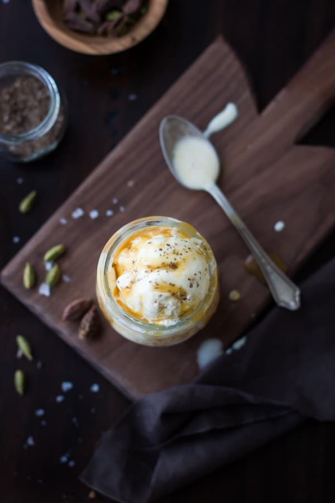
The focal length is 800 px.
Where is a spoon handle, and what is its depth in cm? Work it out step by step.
Position in the image: (262, 257)
Edges: (211, 185), (296, 309)
Span in pixels = sqrt((296 - 211)**2 + (309 - 185)**2) = 150 px
Real span ~ 9.5 cm
Distance = focal length * real span / span in pixels = 800 * 9.5 / 150 = 50.7 cm
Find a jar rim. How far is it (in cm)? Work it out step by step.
Position in the image: (113, 249)
Edges: (137, 219), (153, 331)
Span in pixels = sqrt((153 - 137)**2 + (331 - 219)**2) = 113 px
Real span ~ 6.3 cm
Distance = focal length * real span / span in pixels = 800 * 6.3 / 113 = 44.6 cm
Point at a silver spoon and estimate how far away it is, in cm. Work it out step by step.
Position in the image: (261, 257)
Edges: (174, 115), (295, 309)
Span in pixels = sqrt((295 - 174)**2 + (309 - 115)**2) = 229 px
Real span ~ 14.5 cm
Distance = focal length * real span / span in pixels = 800 * 14.5 / 229 = 50.7 cm
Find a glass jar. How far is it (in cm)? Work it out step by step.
Position in the image: (132, 319)
Edges: (150, 217), (161, 345)
Span in pixels = sqrt((161 - 150)**2 + (345 - 217)**2) = 128 px
Real span ~ 7.2 cm
Distance = focal length * real span / span in pixels = 800 * 7.2 / 128 = 45.0 cm
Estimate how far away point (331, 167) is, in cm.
52.0
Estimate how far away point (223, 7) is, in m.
0.561
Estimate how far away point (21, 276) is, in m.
0.516
